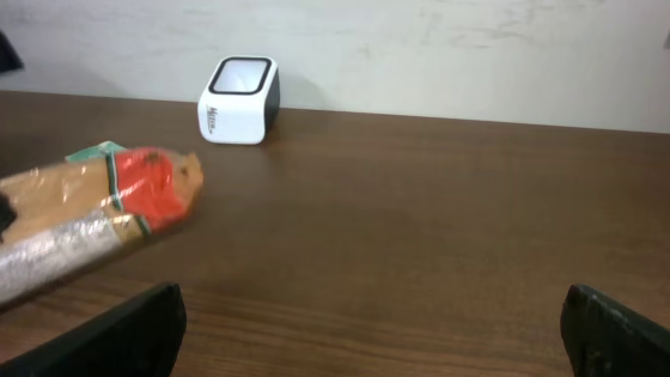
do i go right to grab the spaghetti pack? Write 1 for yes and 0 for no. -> 0
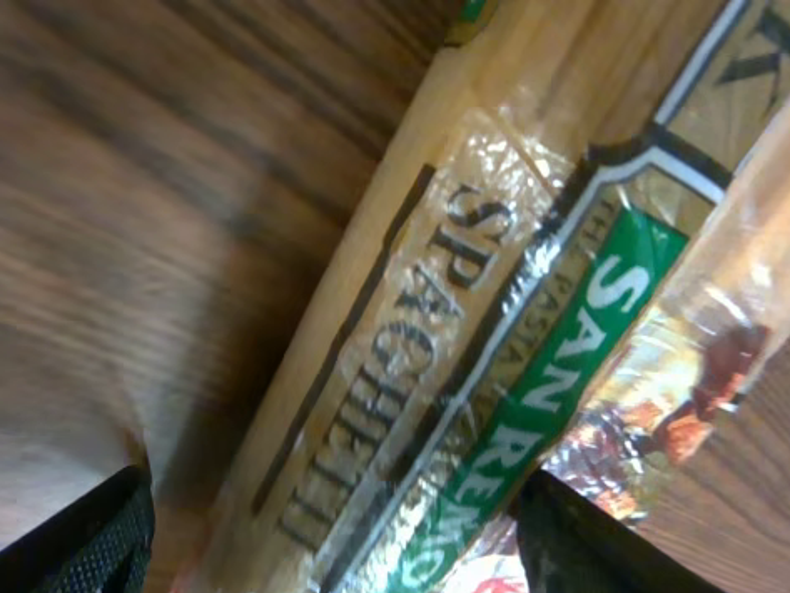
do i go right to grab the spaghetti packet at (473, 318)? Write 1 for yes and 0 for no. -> 1
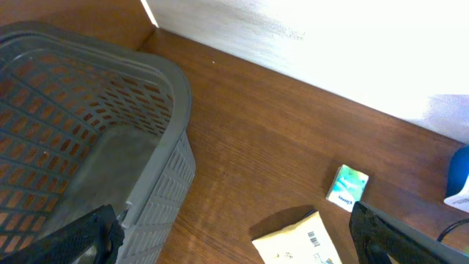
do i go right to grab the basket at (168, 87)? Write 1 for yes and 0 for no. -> 0
